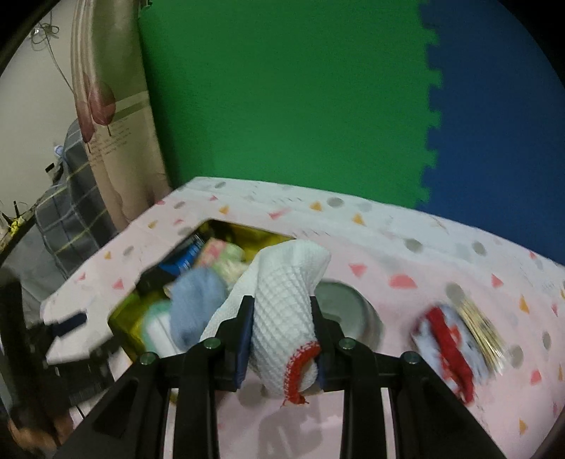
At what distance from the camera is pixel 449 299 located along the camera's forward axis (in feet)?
0.702

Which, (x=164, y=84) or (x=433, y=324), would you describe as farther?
(x=164, y=84)

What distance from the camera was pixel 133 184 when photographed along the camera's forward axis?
20.35 inches

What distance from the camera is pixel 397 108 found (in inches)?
10.72

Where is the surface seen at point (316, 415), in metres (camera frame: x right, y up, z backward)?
(0.036, -0.163, -0.157)

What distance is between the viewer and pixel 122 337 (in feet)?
0.534

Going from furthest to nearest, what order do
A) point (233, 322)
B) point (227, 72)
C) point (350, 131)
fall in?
1. point (227, 72)
2. point (350, 131)
3. point (233, 322)

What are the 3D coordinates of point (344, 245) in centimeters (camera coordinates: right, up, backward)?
(9.9, -0.2, -32.0)

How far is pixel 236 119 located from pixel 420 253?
1.587 feet

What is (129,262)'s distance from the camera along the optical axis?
36.6cm

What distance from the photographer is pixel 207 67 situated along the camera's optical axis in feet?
1.269

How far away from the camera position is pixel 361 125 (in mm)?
329

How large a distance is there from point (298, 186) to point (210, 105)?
325 millimetres

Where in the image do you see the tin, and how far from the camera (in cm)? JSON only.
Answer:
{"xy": [124, 317], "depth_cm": 23.5}

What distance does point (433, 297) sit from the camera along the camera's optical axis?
22.4 cm

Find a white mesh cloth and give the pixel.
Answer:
(282,317)

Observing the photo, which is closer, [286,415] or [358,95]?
[286,415]

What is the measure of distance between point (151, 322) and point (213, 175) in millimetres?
531

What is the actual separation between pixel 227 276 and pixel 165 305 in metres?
0.094
